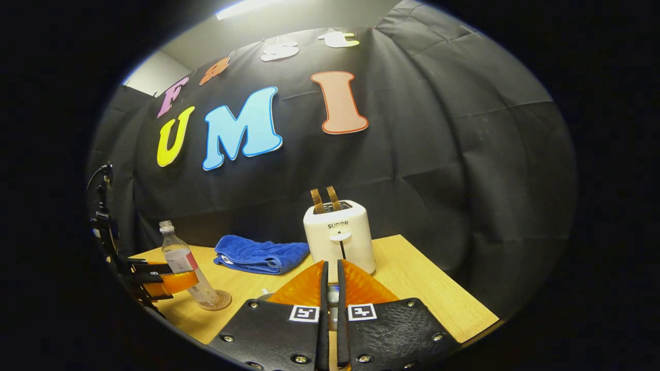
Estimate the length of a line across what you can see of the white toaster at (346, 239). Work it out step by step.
True span ≈ 11.6 cm
Endpoints: (309, 247), (370, 234)
Span in the image = sqrt((370 - 309)^2 + (247 - 234)^2) = 62 px
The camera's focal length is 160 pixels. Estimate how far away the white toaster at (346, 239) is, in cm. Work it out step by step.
Depth = focal length * true span / span in the image = 160 * 11.6 / 62 = 29.9 cm
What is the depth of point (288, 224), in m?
0.533
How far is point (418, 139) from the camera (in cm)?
46.8
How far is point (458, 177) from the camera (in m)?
0.370
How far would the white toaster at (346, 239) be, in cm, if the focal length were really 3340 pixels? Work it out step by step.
Depth = focal length * true span / span in the image = 3340 * 11.6 / 62 = 624.9 cm
